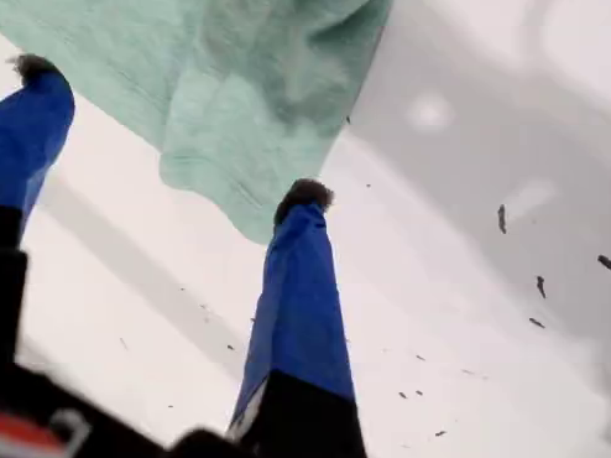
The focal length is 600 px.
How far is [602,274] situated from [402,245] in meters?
0.064

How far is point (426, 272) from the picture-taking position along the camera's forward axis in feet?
0.742

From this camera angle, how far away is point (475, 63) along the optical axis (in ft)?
0.593

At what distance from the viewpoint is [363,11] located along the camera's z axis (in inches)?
7.44

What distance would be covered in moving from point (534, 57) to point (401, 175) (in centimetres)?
5.5

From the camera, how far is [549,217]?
0.194 metres

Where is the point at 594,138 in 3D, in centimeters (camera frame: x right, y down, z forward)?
(8.1, -2.5, 17.6)

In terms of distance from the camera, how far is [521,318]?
0.219 metres

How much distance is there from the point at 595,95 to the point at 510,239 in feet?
0.175

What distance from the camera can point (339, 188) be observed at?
223 mm

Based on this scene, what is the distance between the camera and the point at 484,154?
7.61 inches

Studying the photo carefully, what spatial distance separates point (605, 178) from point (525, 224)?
2.8 cm

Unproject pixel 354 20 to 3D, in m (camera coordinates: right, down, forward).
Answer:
(0.015, -0.065, 0.192)

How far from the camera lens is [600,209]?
185 millimetres

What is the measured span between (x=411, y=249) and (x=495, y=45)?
77 millimetres

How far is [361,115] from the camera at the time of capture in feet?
0.671

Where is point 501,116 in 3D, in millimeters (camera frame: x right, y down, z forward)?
(58, -33, 185)

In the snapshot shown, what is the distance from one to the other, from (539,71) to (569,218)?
0.047 metres
